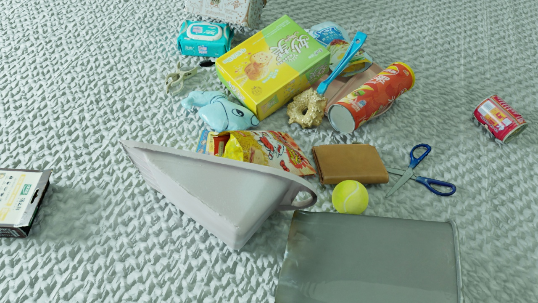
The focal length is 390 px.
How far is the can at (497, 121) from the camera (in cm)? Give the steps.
Edge pixels: (482, 101), (517, 135)
Actual size parallel to the image plane ≈ 10.8 cm
Apparent size = √((517 - 482)² + (135 - 101)²) = 49 px
Distance = focal length · actual size / apparent size = 390 · 10.8 / 49 = 86.0 cm
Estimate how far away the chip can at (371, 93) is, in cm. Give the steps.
Edge pixels: (332, 126), (413, 70)
Actual size parallel to the image plane ≈ 20.9 cm
Apparent size = √((413 - 332)² + (126 - 70)²) = 98 px
Distance = focal length · actual size / apparent size = 390 · 20.9 / 98 = 83.2 cm
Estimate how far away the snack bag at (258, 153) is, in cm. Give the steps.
Edge pixels: (212, 136), (307, 159)
Actual size parallel to the image plane ≈ 18.0 cm
Apparent size = √((307 - 212)² + (159 - 136)²) = 98 px
Distance = focal length · actual size / apparent size = 390 · 18.0 / 98 = 71.6 cm
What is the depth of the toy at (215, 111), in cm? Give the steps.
Edge pixels: (189, 92), (247, 129)
Actual size parallel to the image plane ≈ 14.3 cm
Apparent size = √((247 - 189)² + (129 - 92)²) = 69 px
Distance = focal length · actual size / apparent size = 390 · 14.3 / 69 = 80.8 cm
